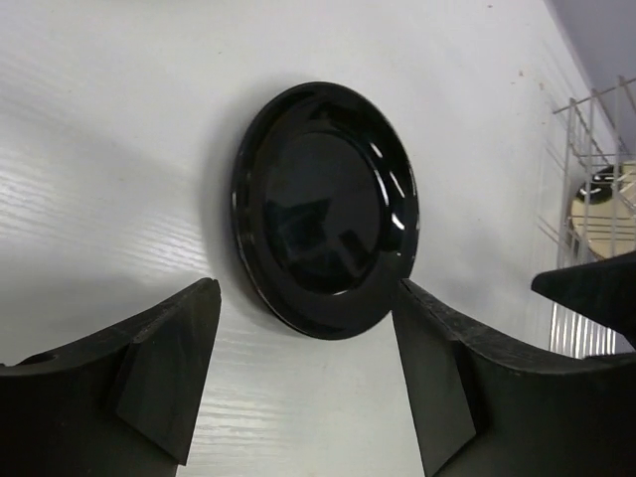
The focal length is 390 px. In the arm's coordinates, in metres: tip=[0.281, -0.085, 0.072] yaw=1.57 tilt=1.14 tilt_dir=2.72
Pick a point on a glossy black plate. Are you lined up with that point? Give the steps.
Glossy black plate: at (325, 196)
Going straight down, the gripper lands at: (227, 285)
Gap right in the picture: about 0.059 m
Gap up in the picture: about 0.052 m
Picture right, in the arm's axes = (cos(yaw), sin(yaw)) = (cos(1.57), sin(1.57)) = (0.001, 1.000)
Picture up, in the arm's axes = (-sin(yaw), cos(yaw)) = (-1.000, 0.001)
Move = gap right * picture right + gap up * picture up = 0.059 * (0.001, 1.000) + 0.052 * (-1.000, 0.001) = (-0.052, 0.059) m
Target = tip + move = (0.281, -0.085) + (-0.052, 0.059) = (0.229, -0.026) m
Length of the move = sqrt((-0.052)^2 + 0.059^2) = 0.079 m
Lined up (within 0.02 m)? 0.079 >= 0.02, so no
